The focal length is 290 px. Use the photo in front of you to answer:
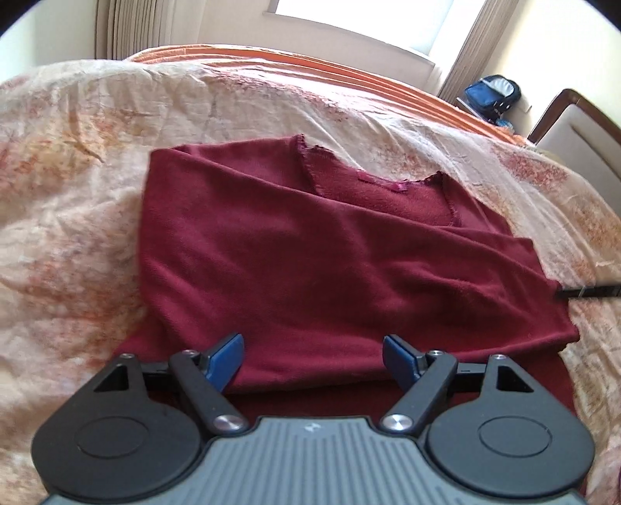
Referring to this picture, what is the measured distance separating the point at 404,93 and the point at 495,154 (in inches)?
25.41

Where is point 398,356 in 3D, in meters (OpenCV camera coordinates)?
(0.036, 0.036, 0.115)

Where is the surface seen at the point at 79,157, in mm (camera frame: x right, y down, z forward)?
(-204, -99, 178)

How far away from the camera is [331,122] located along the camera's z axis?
0.985ft

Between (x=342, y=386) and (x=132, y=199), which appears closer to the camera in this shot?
(x=342, y=386)

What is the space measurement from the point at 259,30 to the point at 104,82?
204.8cm

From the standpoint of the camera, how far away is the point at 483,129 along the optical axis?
1071mm

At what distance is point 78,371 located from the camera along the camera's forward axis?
122 mm

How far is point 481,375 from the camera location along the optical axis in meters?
0.083

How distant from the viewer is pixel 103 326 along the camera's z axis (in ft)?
0.467

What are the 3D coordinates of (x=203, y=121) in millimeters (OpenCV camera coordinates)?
(-110, -151, 251)

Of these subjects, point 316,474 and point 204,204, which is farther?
point 204,204

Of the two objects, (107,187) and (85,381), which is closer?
(85,381)

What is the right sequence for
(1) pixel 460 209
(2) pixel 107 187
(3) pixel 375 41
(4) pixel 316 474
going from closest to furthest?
1. (4) pixel 316 474
2. (2) pixel 107 187
3. (1) pixel 460 209
4. (3) pixel 375 41

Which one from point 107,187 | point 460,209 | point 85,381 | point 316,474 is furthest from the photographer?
point 460,209

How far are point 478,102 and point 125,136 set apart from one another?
7.484ft

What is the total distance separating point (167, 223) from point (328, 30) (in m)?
2.337

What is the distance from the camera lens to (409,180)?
30.1cm

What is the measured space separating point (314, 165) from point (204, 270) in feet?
0.453

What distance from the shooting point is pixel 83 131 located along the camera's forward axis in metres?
0.188

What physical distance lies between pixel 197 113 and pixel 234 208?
15.4 centimetres

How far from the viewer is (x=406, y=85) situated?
1.023m

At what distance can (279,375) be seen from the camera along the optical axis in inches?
5.79
